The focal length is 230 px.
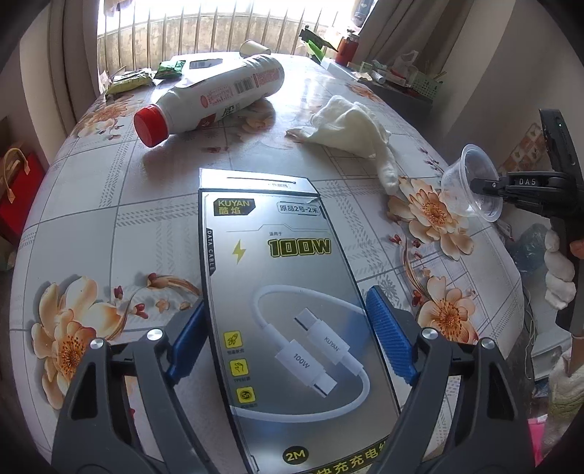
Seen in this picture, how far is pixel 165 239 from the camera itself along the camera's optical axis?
13.3 centimetres

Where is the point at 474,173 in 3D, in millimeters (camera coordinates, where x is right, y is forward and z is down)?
(219, 200, -72)

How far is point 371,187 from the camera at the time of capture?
211 mm

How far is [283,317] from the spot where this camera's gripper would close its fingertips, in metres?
0.040

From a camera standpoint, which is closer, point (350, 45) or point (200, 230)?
point (200, 230)

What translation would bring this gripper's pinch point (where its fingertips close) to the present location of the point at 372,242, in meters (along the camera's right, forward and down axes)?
(0.063, 0.041, -0.027)

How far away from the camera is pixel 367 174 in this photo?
222 mm

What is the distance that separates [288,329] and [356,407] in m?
0.048

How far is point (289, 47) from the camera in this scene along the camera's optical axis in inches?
61.28

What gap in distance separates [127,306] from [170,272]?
0.121ft

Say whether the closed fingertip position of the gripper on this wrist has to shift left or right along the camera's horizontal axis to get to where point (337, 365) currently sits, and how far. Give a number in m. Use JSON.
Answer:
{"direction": "right", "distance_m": 0.019}

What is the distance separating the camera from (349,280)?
108 mm

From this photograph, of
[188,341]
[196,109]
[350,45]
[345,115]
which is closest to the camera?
[188,341]

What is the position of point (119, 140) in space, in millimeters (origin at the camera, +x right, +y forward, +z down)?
(-191, 176, -100)

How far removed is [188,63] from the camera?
44.9 cm

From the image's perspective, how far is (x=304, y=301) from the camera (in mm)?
97

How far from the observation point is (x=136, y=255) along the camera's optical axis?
0.397 feet

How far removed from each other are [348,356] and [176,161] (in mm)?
197

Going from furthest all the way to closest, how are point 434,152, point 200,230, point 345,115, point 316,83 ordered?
point 316,83, point 434,152, point 345,115, point 200,230

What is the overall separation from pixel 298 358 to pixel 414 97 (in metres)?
1.230

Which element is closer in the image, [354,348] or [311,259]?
[354,348]

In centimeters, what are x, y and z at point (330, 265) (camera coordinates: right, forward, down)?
(1.8, 11.1, 1.6)

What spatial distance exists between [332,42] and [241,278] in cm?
171.4

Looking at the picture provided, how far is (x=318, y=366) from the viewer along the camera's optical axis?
0.268 ft

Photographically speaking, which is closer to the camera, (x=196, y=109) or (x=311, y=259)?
(x=311, y=259)

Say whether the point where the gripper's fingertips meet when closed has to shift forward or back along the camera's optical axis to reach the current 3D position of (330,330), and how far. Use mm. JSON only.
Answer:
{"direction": "back", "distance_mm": 40}
